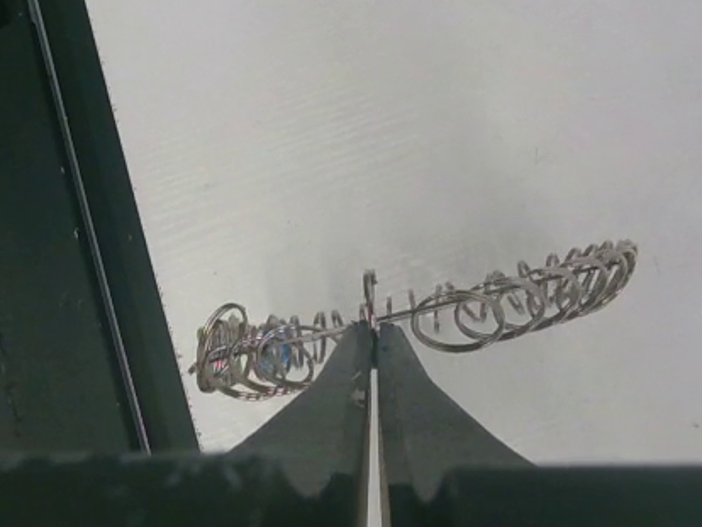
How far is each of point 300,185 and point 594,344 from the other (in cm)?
18.3

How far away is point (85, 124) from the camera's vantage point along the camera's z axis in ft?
1.326

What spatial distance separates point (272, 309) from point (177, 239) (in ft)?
0.227

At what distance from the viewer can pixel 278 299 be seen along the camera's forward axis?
0.374m

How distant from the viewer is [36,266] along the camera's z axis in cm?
39.4

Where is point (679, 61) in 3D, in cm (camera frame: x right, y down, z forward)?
(18.1, -11.1, 35.5)

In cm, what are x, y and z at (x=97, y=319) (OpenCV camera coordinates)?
(-14.6, 3.2, 38.6)

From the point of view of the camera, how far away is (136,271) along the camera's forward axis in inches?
15.32

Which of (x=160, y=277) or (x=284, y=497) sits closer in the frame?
(x=284, y=497)

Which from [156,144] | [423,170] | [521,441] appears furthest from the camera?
[156,144]

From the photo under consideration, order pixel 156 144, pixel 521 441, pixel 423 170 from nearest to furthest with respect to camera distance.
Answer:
pixel 521 441 < pixel 423 170 < pixel 156 144

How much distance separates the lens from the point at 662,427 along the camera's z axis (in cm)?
33.7

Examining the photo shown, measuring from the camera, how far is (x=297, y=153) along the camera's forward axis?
1.248 ft

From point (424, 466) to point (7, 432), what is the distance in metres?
0.379

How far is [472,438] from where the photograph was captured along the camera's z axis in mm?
85

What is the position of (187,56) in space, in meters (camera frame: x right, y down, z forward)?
(-0.097, -0.123, 0.397)

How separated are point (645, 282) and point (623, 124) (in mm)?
87

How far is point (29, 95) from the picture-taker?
1.333 feet

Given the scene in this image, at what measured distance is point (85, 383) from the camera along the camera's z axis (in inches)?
15.05

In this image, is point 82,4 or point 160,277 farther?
point 82,4

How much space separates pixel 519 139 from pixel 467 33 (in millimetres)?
69

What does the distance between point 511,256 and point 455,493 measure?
33.6 cm
